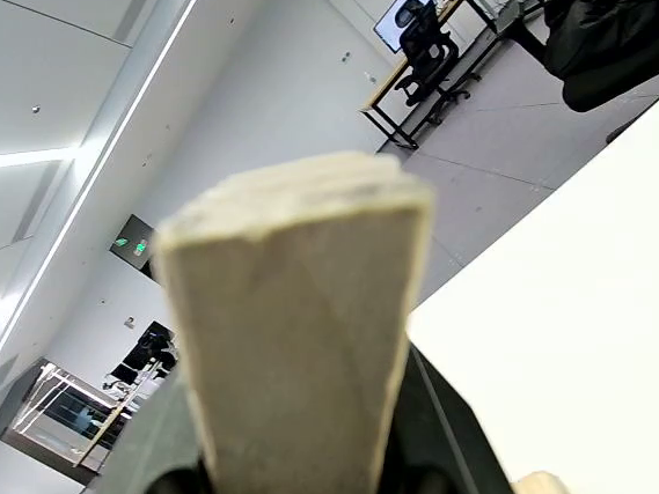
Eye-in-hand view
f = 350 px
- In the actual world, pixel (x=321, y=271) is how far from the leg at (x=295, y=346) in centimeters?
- Around 1.2 cm.
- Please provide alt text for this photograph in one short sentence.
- A tilted view of an office with a blurry beige object close to the camera, a white surface on the right, and desks and chairs in the background.
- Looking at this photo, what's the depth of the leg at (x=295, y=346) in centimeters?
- Roughly 5.0 cm.
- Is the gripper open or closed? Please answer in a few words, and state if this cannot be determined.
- Cannot be determined clearly.
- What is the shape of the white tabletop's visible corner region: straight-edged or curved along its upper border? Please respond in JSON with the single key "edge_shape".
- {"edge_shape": "straight-edged"}
